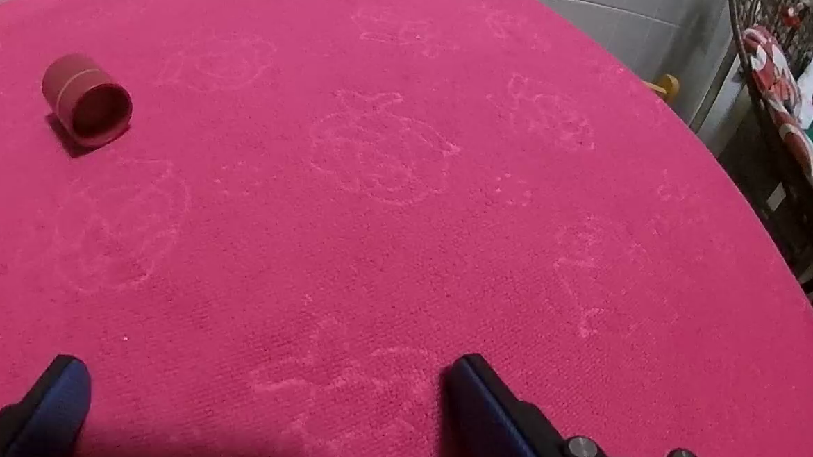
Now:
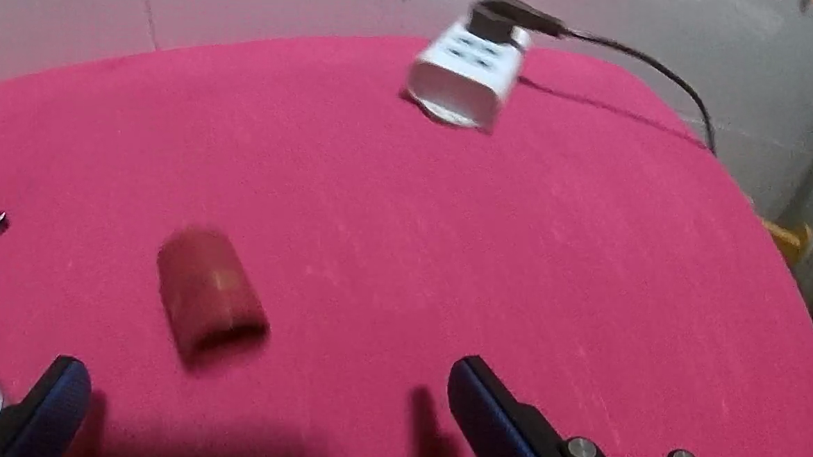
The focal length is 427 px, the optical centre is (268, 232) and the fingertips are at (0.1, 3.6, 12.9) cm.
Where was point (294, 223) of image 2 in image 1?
[144, 61]
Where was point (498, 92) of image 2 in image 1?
out of view
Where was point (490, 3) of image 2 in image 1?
out of view
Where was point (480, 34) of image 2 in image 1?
out of view
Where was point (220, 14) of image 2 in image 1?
out of view
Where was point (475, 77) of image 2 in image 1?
out of view
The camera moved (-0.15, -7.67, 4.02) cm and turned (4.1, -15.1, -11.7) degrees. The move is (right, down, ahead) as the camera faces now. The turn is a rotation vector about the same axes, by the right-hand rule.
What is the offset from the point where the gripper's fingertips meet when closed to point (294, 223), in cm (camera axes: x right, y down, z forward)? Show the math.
Same point in image 1: (144, 61)
Lens distortion: too large to triangulate
Depth ≈ 17.9 cm
Right of the camera = (x - centre x) × depth / focal length = (294 - 268) × 17.9 / 427 = 1.1 cm
Down from the camera = (y - centre y) × depth / focal length = (223 - 232) × 17.9 / 427 = -0.4 cm
Offset = (right, down, depth) - fingertips = (1.1, -0.4, 17.9) - (0.1, 3.6, 12.9) = (1.0, -4.0, 5.0) cm
Would closing now pinch that exact spot? no
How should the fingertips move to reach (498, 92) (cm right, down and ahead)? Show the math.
Same point in image 1: out of view, so can't triangulate
Depth ≈ 19.5 cm
Right of the camera ≈ 12.3 cm
Down from the camera ≈ -7.4 cm
Offset = (right, down, depth) - fingertips = (12.3, -7.4, 19.5) - (0.1, 3.6, 12.9) = (12.2, -11.0, 6.6) cm
Would closing now pinch that exact spot? no
